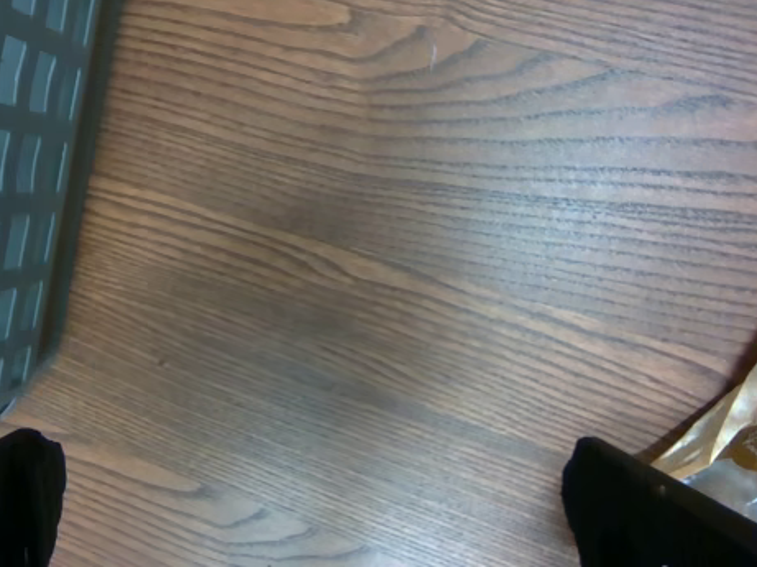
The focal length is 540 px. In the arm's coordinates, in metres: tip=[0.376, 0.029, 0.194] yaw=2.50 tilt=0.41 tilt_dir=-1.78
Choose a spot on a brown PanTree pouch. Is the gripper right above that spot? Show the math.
Brown PanTree pouch: at (749, 457)
Spot straight below the gripper: (373, 304)
Gap right in the image ~ 0.175 m
Gap up in the image ~ -0.061 m
Image right, in the arm's axes = (cos(yaw), sin(yaw)) = (cos(2.50), sin(2.50)) = (-0.801, 0.598)
Image up, in the arm's axes = (-sin(yaw), cos(yaw)) = (-0.598, -0.801)
Move = gap right * image right + gap up * image up = 0.175 * (-0.801, 0.598) + (-0.061) * (-0.598, -0.801) = (-0.104, 0.154) m
New position = tip + move = (0.376, 0.029) + (-0.104, 0.154) = (0.272, 0.183) m
Length of the move = sqrt((-0.104)**2 + 0.154**2) = 0.186 m
Lined up (within 0.02 m)? 0.186 >= 0.02, so no
